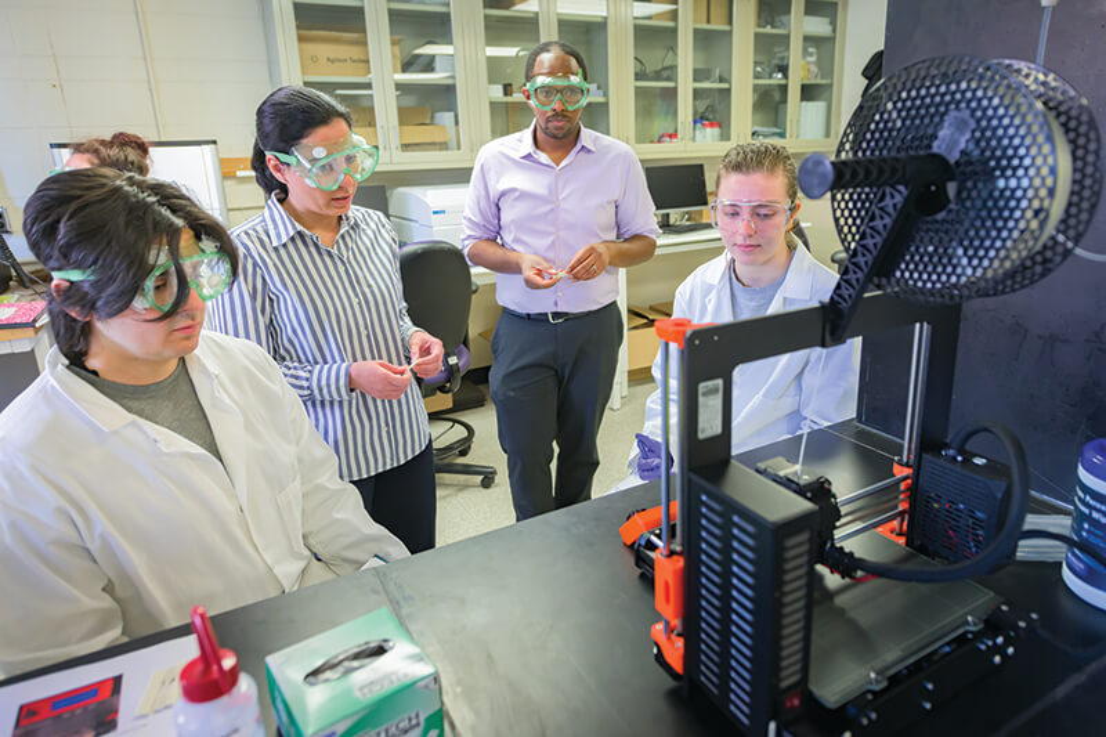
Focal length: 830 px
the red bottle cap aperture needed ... 3.8 cm.
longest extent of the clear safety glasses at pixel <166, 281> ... 18.6 cm.
